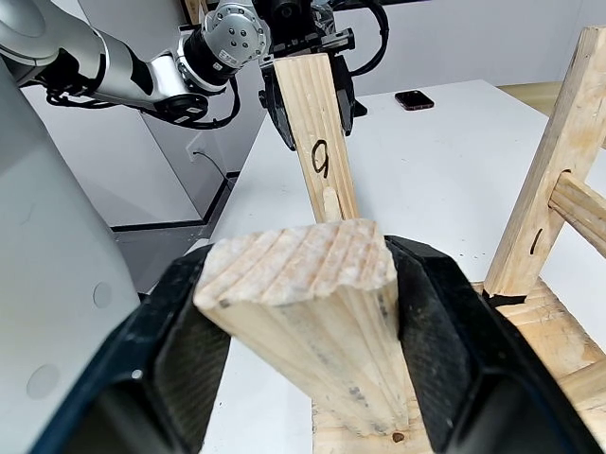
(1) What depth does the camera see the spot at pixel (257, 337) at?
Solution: 0.072 metres
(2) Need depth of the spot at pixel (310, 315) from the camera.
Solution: 0.066 metres
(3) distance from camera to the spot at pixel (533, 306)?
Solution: 0.256 metres
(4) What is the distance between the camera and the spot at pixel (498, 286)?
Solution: 0.245 metres
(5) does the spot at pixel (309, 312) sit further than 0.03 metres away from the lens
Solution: Yes
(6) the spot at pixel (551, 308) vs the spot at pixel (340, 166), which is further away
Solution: The spot at pixel (551, 308)
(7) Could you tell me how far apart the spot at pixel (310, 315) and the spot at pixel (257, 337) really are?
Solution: 0.017 metres
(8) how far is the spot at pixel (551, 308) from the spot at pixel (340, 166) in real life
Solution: 0.229 metres
